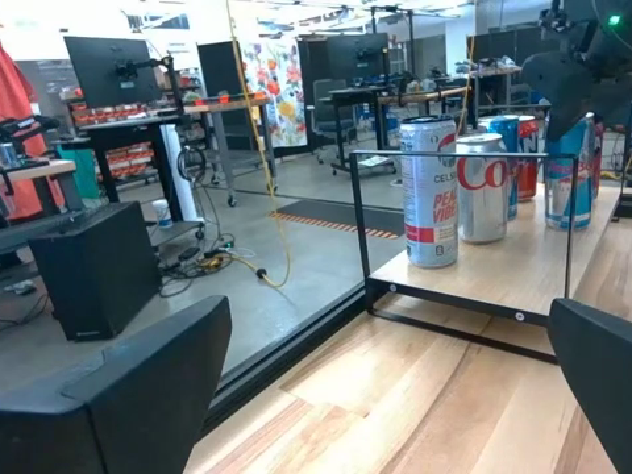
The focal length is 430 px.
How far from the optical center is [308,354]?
40.5 cm

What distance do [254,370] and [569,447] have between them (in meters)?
0.25

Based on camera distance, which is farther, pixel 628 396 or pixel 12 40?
pixel 12 40

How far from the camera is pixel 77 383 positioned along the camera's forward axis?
65mm

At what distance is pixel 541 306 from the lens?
1.143 ft

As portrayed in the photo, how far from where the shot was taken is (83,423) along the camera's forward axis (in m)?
0.06

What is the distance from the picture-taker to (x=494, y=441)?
27.5 cm

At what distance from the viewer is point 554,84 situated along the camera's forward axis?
1.284 feet

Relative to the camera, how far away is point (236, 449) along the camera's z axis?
309 millimetres

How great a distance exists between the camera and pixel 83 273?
1.91 m

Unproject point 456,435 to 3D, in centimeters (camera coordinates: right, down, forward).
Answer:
(9.7, 13.7, 28.5)

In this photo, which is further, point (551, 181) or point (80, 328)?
point (80, 328)

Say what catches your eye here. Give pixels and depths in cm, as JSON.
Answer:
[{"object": "shelf", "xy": [481, 285], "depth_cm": 39.8}]

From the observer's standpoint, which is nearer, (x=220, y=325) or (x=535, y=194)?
(x=220, y=325)

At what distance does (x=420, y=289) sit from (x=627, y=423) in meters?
0.34

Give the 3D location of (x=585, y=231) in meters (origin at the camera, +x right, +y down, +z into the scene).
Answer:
(0.317, -0.007, 0.474)

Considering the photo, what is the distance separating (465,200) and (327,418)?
0.29 metres

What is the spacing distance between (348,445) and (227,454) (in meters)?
0.09
